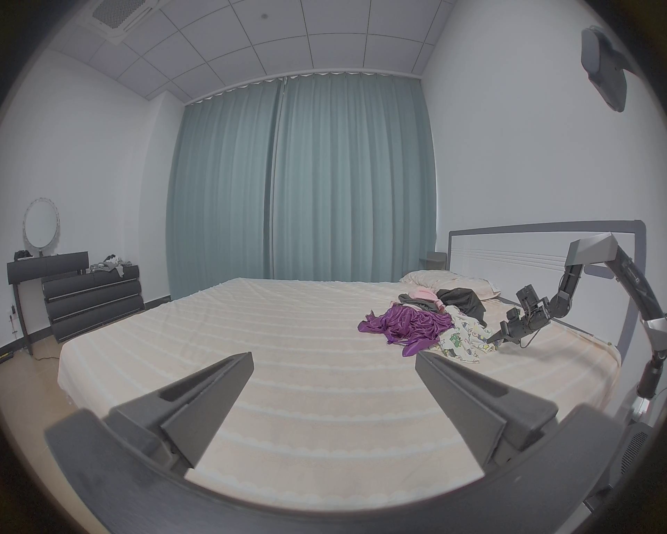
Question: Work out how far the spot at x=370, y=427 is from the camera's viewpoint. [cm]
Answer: About 24.6 centimeters

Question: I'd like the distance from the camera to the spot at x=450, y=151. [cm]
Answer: About 131.5 centimeters

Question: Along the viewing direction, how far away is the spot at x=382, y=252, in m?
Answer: About 1.746 meters

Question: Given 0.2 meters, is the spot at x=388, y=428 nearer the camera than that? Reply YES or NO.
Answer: NO

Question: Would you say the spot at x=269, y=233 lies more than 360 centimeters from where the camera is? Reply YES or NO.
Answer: NO

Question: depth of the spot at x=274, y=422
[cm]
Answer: About 25.0 centimeters

